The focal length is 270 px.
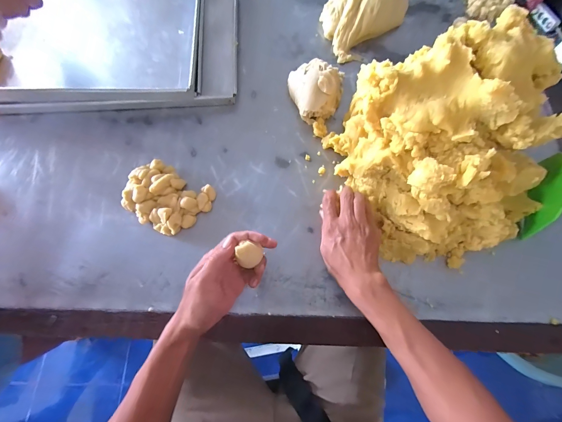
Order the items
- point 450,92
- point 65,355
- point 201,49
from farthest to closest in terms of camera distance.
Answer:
point 65,355 > point 201,49 > point 450,92

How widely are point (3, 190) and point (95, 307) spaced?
0.264 metres

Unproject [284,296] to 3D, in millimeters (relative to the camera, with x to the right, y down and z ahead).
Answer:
(5, 125, 403)

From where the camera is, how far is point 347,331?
402 millimetres

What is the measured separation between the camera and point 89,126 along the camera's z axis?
49.0 centimetres

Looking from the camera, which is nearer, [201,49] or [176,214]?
[176,214]

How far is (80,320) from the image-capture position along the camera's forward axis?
0.388 metres

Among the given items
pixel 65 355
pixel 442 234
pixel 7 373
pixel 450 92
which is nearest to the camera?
pixel 450 92

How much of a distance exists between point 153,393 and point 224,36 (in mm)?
632

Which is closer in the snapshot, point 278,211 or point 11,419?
point 278,211

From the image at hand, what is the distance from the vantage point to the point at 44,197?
1.494 ft

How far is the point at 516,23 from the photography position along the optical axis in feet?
1.066

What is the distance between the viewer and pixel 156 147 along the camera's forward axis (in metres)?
0.487

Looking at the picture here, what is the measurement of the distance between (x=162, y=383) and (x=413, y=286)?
1.159ft

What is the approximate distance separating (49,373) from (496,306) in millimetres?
1400

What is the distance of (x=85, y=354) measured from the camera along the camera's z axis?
1087 millimetres

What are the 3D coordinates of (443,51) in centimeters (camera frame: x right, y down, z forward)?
(19.2, -18.8, 31.6)

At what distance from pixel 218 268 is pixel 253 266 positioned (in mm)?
49

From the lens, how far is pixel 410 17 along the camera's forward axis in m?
0.577

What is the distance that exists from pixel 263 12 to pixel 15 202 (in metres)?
0.584

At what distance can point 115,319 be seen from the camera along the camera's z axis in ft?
1.263

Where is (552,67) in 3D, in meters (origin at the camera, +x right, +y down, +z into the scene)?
(0.327, -0.173, 0.323)

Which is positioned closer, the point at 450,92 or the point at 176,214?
the point at 450,92
